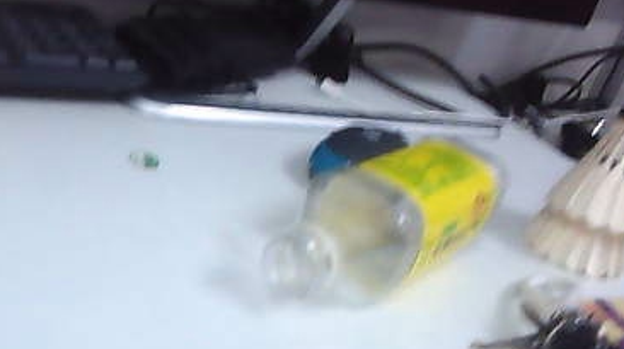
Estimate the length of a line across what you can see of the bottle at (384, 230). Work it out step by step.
Physical size ≈ 5.9 cm
Edges: (360, 164), (403, 279)
Size in the image = sqrt((403 - 360)^2 + (279 - 164)^2) = 123 px
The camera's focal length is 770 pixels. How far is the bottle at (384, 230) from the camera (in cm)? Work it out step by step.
Distance from the camera = focal length * physical size / size in the image = 770 * 5.9 / 123 = 36.9 cm
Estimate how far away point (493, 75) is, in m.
0.818
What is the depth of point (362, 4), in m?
0.703
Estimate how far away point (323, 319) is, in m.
0.359
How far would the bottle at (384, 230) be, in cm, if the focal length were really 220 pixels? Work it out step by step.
Distance from the camera = focal length * physical size / size in the image = 220 * 5.9 / 123 = 10.6 cm
